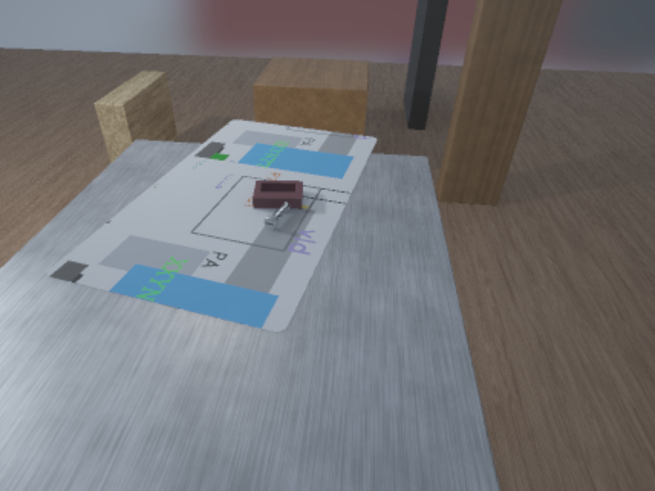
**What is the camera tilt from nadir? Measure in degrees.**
around 54°

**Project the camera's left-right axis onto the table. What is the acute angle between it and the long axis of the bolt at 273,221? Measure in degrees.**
around 67°

